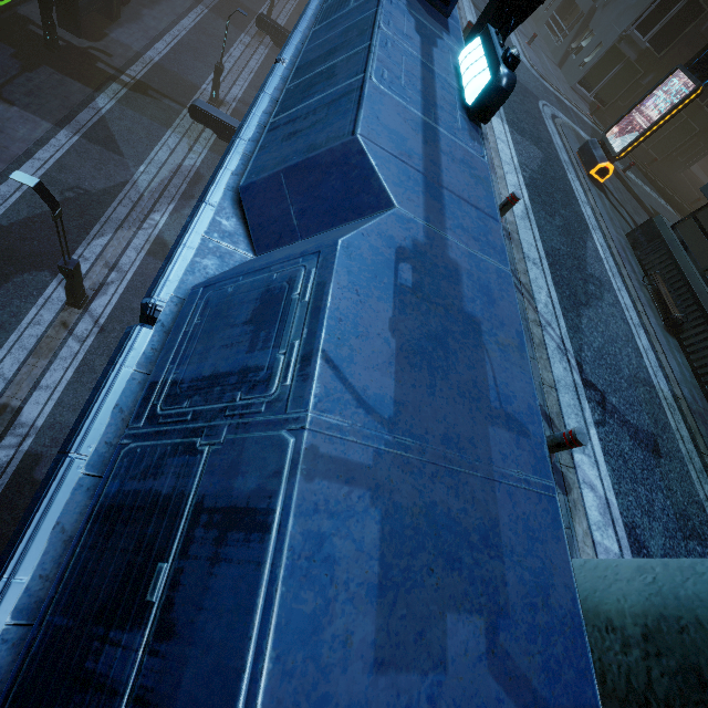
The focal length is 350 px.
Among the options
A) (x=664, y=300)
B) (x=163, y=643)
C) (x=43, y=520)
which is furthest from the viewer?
(x=664, y=300)

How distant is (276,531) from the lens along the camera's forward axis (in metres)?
0.98

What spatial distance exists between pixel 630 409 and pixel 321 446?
757 centimetres

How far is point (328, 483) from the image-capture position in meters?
1.08

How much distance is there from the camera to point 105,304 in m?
14.6

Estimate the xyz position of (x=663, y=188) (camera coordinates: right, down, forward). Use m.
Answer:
(18.52, -9.91, 21.20)

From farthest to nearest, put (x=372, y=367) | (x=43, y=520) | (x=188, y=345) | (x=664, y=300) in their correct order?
(x=664, y=300), (x=43, y=520), (x=188, y=345), (x=372, y=367)

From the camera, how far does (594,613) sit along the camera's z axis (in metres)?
1.67

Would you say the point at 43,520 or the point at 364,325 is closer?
the point at 364,325

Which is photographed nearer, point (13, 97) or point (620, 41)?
point (13, 97)

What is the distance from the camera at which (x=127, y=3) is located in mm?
24047

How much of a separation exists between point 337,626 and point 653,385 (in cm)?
924

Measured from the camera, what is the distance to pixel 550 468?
63.3 inches

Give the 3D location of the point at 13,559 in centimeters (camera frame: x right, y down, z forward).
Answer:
(-209, 126, 218)

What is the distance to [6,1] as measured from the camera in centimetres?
2027

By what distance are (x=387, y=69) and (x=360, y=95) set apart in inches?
26.5

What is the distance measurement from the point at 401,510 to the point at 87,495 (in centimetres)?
127

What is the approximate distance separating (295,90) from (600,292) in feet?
27.5

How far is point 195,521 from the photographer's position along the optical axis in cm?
111

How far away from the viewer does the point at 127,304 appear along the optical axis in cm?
1508

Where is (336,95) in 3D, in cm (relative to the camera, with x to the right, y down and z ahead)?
(-13, -194, 265)

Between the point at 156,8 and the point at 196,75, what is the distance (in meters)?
6.86

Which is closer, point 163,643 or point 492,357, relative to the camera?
point 163,643
